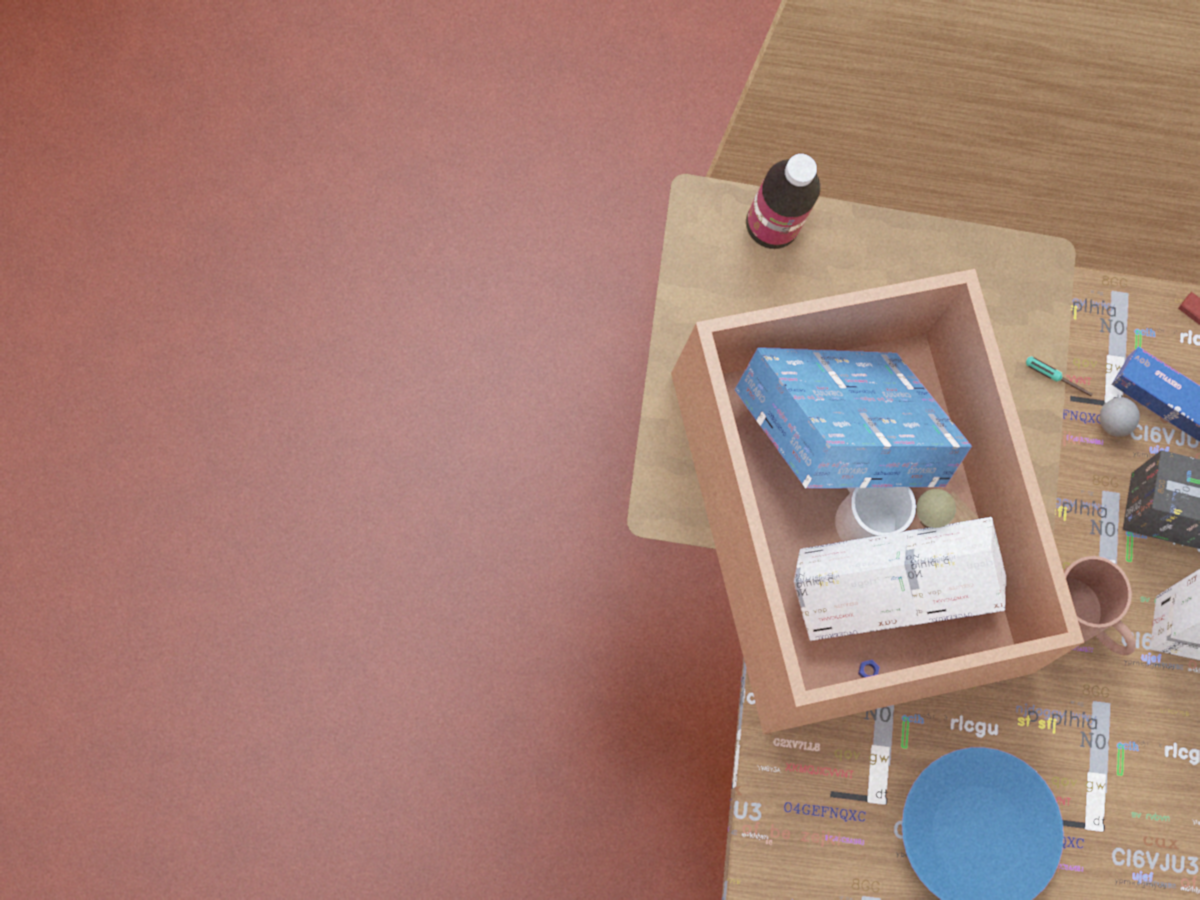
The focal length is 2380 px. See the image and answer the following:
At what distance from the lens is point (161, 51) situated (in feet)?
11.58

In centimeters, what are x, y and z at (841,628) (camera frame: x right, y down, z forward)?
(24.5, 18.1, 242.2)

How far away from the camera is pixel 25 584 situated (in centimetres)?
329.2

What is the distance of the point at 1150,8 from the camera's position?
2.71 m

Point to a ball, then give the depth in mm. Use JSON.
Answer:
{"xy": [1119, 416], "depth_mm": 2572}

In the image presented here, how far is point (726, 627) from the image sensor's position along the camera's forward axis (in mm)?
3397

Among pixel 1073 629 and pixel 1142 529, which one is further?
pixel 1142 529

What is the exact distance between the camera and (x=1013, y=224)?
335.1 centimetres

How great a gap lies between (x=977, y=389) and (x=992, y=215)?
90.0 centimetres

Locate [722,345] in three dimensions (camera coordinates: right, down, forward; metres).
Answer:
(0.127, -0.108, 2.461)

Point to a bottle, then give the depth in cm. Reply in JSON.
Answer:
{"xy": [783, 202], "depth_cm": 250.6}

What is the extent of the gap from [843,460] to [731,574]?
0.607 feet

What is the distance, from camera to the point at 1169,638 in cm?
249.1

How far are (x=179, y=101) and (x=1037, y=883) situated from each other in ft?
5.88

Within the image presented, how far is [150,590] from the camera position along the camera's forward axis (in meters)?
3.31

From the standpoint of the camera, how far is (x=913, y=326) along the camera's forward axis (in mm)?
2567

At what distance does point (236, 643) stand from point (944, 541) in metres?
1.26

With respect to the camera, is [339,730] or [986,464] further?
[339,730]
